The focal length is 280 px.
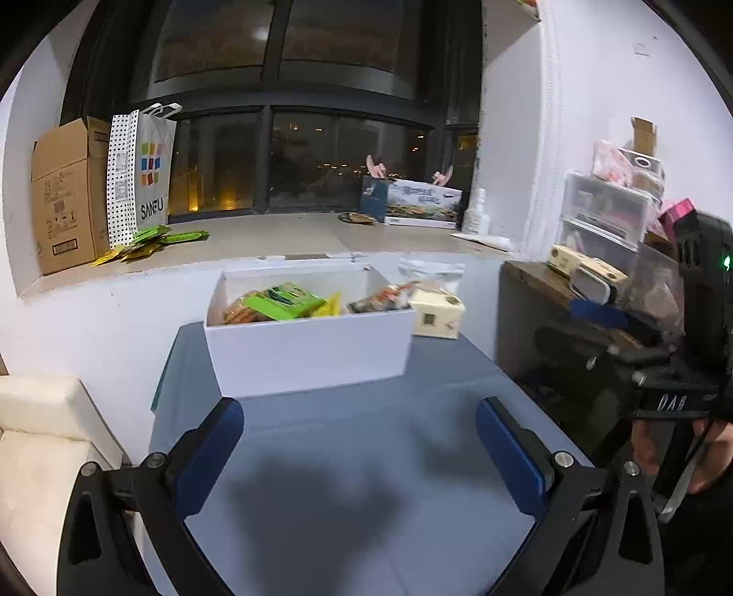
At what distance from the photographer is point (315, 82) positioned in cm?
75.7

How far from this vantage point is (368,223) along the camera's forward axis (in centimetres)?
87.1

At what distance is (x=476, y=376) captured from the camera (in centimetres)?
44.9

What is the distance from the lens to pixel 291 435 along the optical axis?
1.044 ft

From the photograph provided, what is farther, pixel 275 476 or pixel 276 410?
pixel 276 410

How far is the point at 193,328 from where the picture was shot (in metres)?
0.494

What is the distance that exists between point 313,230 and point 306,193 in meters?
0.348

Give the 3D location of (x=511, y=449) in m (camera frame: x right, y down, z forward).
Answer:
(0.051, 0.044, 0.078)

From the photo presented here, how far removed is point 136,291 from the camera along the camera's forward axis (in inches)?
17.06

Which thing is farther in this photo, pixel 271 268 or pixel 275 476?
pixel 271 268

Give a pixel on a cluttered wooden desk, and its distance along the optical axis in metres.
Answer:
(572, 284), 0.571 metres

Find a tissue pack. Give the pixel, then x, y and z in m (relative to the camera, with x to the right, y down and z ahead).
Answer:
(435, 314), at (0.139, -0.006, 0.517)

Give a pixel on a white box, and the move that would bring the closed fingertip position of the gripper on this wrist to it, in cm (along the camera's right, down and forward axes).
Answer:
(311, 348), offset (-6.3, 0.4, 22.4)

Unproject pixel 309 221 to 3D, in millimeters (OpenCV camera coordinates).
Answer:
(-163, -303, 841)

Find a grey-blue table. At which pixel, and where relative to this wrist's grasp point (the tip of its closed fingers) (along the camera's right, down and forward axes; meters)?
[366,458], offset (0.006, 0.129, 0.169)

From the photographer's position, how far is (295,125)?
0.835 metres

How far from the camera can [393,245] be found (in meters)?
0.655

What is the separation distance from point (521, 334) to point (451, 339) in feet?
1.910

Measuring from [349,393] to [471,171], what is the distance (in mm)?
946

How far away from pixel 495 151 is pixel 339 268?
0.711 m

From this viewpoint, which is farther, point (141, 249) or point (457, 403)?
point (141, 249)

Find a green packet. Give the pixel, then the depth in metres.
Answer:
(281, 302), 0.395 metres
